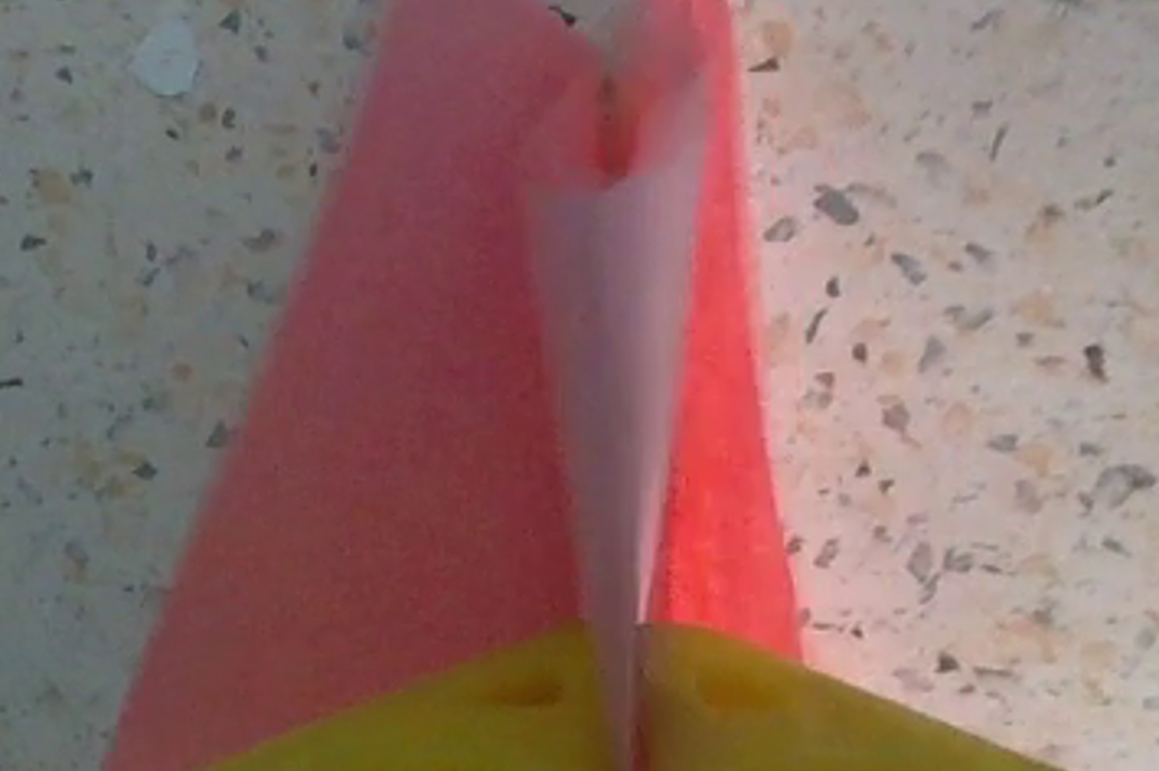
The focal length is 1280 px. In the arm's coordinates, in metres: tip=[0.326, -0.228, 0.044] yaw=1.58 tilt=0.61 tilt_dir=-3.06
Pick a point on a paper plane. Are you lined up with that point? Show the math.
Paper plane: pixel (426, 459)
Spot straight below the gripper: (650, 617)
Error right in the image ≈ -0.023 m
Error up in the image ≈ 0.015 m
Image right, in the arm's axes = (cos(yaw), sin(yaw)) = (cos(1.58), sin(1.58)) = (-0.009, 1.000)
Image up, in the arm's axes = (-sin(yaw), cos(yaw)) = (-1.000, -0.009)
Move = error right × image right + error up × image up = -0.023 × (-0.009, 1.000) + 0.015 × (-1.000, -0.009) = (-0.015, -0.023) m
Goal = tip + move = (0.326, -0.228) + (-0.015, -0.023) = (0.311, -0.251) m
Length of the move = √((-0.015)² + (-0.023)²) = 0.027 m
Lined up (within 0.02 m)? 0.027 ≥ 0.02, so no
